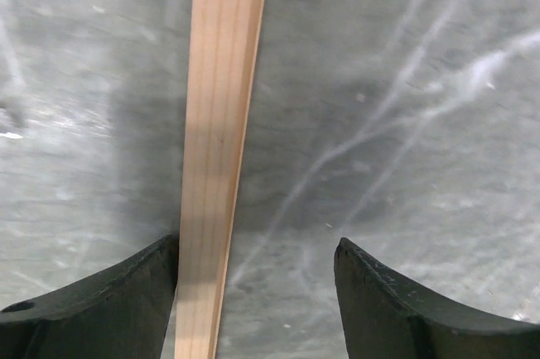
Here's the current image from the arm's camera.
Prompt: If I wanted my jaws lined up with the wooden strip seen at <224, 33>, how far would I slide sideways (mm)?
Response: 9 to the left

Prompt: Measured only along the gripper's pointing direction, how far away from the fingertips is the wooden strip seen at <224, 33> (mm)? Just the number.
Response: 30

